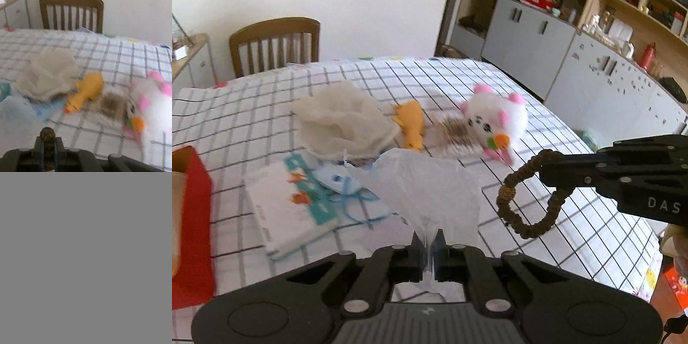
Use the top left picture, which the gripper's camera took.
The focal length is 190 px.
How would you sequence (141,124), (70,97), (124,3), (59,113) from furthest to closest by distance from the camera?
(124,3) → (70,97) → (59,113) → (141,124)

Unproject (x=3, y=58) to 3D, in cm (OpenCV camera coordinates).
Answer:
(-23.8, -8.4, 52.5)

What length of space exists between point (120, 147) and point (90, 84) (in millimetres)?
140

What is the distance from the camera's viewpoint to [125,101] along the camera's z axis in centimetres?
33.7

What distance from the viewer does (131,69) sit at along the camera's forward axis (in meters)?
0.48

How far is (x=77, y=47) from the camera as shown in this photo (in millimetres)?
566

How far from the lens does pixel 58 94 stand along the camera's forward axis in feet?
1.30

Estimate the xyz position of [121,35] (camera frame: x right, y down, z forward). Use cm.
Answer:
(25.8, -35.1, 131.5)

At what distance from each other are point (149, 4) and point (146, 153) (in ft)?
3.67

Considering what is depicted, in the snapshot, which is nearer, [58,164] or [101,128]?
[58,164]

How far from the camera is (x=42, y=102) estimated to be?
366mm

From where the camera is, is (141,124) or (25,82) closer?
(141,124)

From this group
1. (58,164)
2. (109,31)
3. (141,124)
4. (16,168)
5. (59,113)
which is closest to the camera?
(16,168)

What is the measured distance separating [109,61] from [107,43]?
0.340ft

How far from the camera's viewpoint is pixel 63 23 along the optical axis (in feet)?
4.19

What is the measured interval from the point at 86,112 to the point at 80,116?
16mm

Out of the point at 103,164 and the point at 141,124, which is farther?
the point at 141,124

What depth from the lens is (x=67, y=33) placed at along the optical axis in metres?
0.65

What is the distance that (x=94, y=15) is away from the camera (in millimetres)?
1151

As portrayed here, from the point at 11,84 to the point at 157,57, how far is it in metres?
0.41

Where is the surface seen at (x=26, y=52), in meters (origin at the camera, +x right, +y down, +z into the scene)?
(-0.174, -0.100, 0.548)

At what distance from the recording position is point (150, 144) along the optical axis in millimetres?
302

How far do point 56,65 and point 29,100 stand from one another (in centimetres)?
11.7
